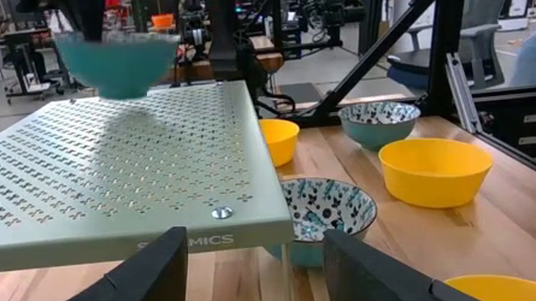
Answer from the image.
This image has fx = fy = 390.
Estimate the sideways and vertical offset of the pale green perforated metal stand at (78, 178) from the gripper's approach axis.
3.9 inches to the left / 0.9 inches down
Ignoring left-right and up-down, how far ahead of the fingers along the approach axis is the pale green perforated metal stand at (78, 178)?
About 4.9 inches
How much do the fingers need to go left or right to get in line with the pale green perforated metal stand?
3.9 inches to the left
